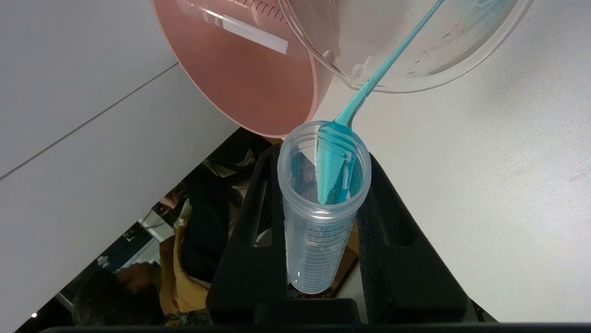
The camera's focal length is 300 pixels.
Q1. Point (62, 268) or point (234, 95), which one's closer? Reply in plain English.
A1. Point (234, 95), I think.

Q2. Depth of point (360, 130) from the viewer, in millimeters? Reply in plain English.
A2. 292 millimeters from the camera.

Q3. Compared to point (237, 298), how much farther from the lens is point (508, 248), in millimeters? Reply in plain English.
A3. Something like 208 millimeters.

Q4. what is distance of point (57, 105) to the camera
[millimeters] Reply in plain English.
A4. It's about 294 millimeters away.

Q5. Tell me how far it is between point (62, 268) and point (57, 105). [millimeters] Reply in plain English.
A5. Just about 361 millimeters.

